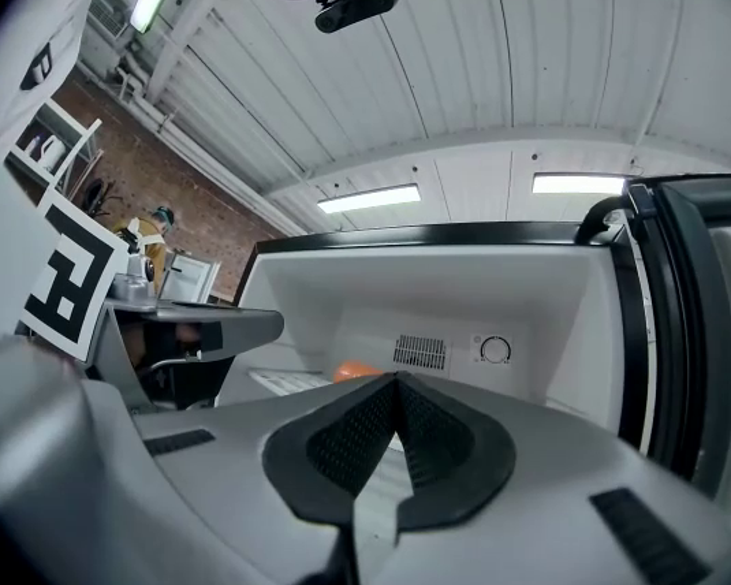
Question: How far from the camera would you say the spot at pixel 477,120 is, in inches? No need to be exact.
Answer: 45 inches

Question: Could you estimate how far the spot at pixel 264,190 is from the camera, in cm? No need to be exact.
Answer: 266 centimeters

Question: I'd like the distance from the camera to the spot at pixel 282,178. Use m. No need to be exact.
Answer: 2.45 meters

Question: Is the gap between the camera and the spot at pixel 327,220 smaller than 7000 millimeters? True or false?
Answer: true

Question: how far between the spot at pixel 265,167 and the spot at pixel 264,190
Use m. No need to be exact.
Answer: 0.44 meters

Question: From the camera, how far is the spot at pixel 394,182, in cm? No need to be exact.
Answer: 210 centimeters

